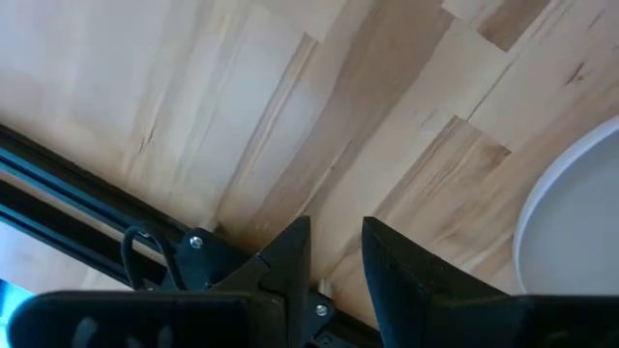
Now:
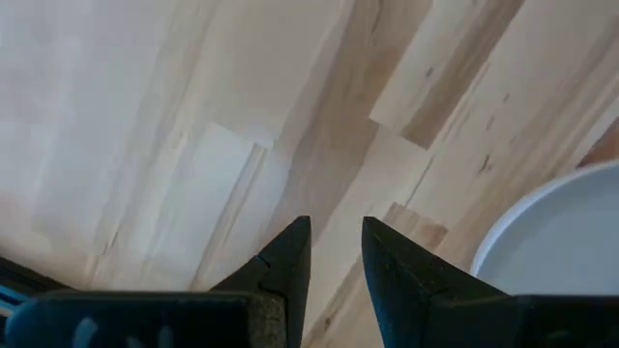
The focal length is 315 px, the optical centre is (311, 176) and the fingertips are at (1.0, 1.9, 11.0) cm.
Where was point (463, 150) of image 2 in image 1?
[552, 54]
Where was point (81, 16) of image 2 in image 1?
out of view
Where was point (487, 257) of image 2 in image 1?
[552, 187]
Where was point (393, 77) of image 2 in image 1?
out of view
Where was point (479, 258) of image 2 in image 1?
[540, 187]
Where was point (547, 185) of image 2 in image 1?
out of view
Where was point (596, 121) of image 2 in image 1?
out of view
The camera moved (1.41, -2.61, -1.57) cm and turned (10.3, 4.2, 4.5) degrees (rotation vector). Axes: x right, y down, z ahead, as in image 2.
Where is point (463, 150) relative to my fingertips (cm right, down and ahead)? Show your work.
In image 1: (552, 54)
Lens distortion: small
Corrected for the turn = (552, 54) rotated by (-10.3, -4.2, -4.5) degrees = (499, 104)
Parallax in y = 104 - 150 = -46 px
Pixels from centre = 104 - 176 = -72 px
Depth = (focal length · move down - pixels from centre · move ahead) / parallax = (315 · (-2.61) - (-72) · (-1.57)) / (-46) = (-822.15 - 113.04) / (-46) = -935.19 / (-46) = 20.3 cm
Right of the camera = (x - centre x) · depth / focal length = (463 - 311) · 20.3 / 315 = 9.8 cm
Down from the camera = (y - centre y) · depth / focal length = (150 - 176) · 20.3 / 315 = -1.7 cm
Offset = (right, down, depth) - fingertips = (9.8, -1.7, 20.3) - (1.0, 1.9, 11.0) = (8.8, -3.6, 9.3) cm
Between the fingers? no
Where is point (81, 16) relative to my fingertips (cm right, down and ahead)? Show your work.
In image 1: out of view, so can't triangulate
Depth ≈ 18.7 cm
Right of the camera ≈ -13.9 cm
Down from the camera ≈ -9.7 cm
Offset = (right, down, depth) - fingertips = (-13.9, -9.7, 18.7) - (1.0, 1.9, 11.0) = (-14.9, -11.6, 7.7) cm
Between the fingers? no
